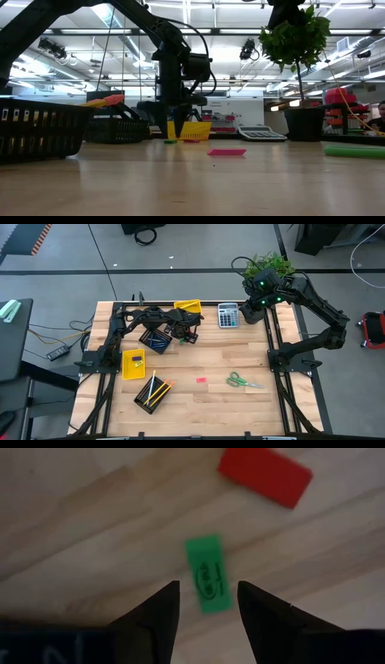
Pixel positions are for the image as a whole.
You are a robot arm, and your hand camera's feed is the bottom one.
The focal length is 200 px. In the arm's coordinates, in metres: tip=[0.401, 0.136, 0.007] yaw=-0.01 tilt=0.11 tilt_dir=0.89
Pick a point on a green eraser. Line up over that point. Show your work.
Green eraser: pixel (209, 573)
Spot straight below the gripper: (208, 582)
Offset right in the picture ≈ 0.001 m
Offset up in the picture ≈ 0.006 m
Picture right, in the arm's axes = (cos(yaw), sin(yaw)) = (cos(-0.01), sin(-0.01)) = (1.000, -0.010)
Picture up, in the arm's axes = (-sin(yaw), cos(yaw)) = (0.010, 1.000)
Move = offset right · picture right + offset up · picture up = 0.001 · (1.000, -0.010) + 0.006 · (0.010, 1.000) = (0.001, 0.006) m
Goal = tip + move = (0.401, 0.136) + (0.001, 0.006) = (0.402, 0.142) m
Length of the move = √(0.001² + 0.006²) = 0.006 m
Lined up before moving (within 0.02 m)? 0.006 < 0.02, so yes
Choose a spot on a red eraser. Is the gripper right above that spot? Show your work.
Red eraser: pixel (265, 475)
Spot straight below the gripper: (208, 582)
Offset right in the picture ≈ 0.028 m
Offset up in the picture ≈ 0.062 m
Picture right, in the arm's axes = (cos(yaw), sin(yaw)) = (cos(-0.01), sin(-0.01)) = (1.000, -0.010)
Picture up, in the arm's axes = (-sin(yaw), cos(yaw)) = (0.010, 1.000)
Move = offset right · picture right + offset up · picture up = 0.028 · (1.000, -0.010) + 0.062 · (0.010, 1.000) = (0.029, 0.062) m
Goal = tip + move = (0.401, 0.136) + (0.029, 0.062) = (0.430, 0.198) m
Length of the move = √(0.029² + 0.062²) = 0.068 m
Lined up (within 0.02 m)? 0.068 ≥ 0.02, so no
